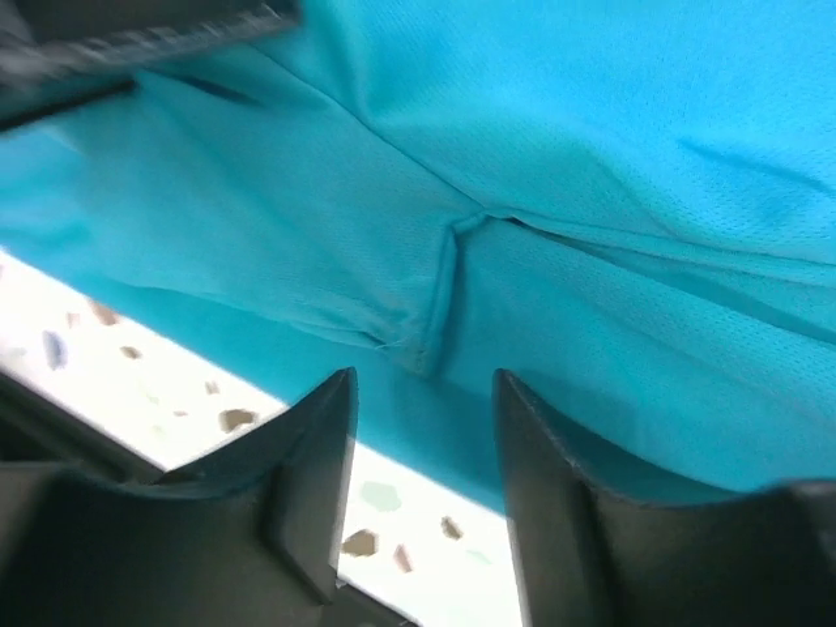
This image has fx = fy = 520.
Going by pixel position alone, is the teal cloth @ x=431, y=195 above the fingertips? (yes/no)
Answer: Yes.
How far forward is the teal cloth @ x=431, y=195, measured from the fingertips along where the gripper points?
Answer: Roughly 4.1 cm.
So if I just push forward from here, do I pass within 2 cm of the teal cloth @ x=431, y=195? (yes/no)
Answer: No.
